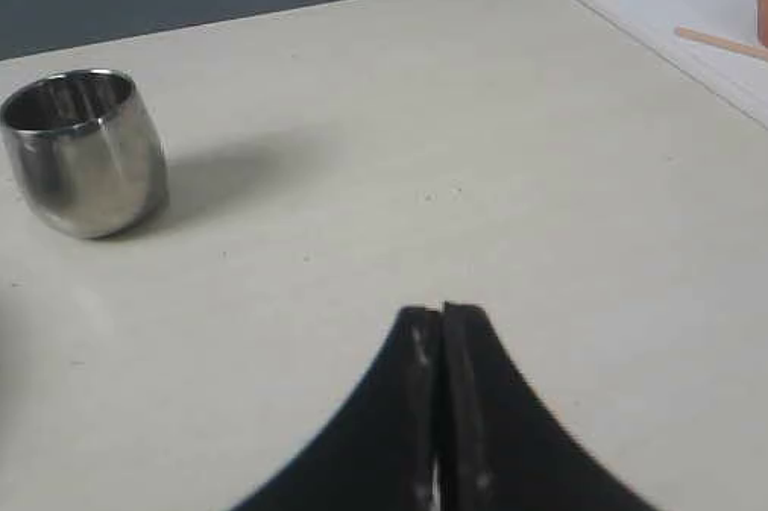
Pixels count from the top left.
The side of the gripper that the small steel cup near (85, 153) is on is the left.
The small steel cup near (85, 153) lies ahead of the gripper tips, along the gripper axis, by 26.0 cm.
